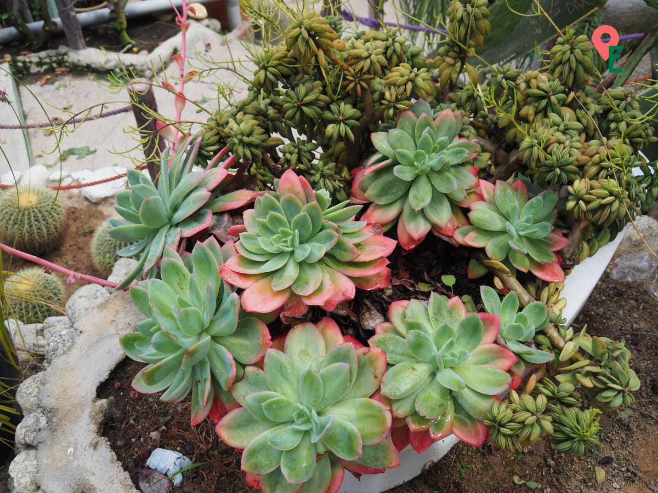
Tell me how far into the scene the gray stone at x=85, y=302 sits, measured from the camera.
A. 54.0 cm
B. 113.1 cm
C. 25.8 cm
B.
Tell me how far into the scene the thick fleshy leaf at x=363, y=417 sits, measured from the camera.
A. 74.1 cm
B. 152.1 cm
A.
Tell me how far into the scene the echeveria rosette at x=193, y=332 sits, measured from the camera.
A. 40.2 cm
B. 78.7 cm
B.
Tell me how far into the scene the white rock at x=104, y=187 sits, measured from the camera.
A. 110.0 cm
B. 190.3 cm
B.
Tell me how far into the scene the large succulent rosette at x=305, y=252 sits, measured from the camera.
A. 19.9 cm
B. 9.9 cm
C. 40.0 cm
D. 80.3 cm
D.
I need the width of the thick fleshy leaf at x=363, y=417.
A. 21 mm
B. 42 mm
B.
